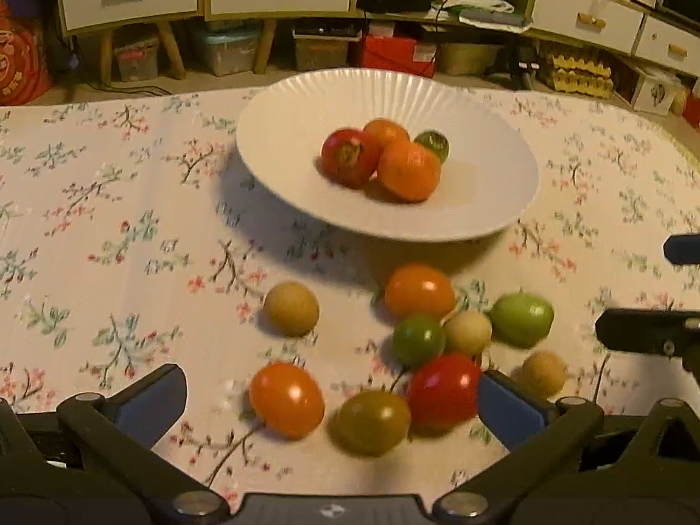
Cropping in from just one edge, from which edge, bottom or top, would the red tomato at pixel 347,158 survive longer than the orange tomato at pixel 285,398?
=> bottom
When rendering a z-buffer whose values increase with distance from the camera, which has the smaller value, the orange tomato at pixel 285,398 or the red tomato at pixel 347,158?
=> the orange tomato
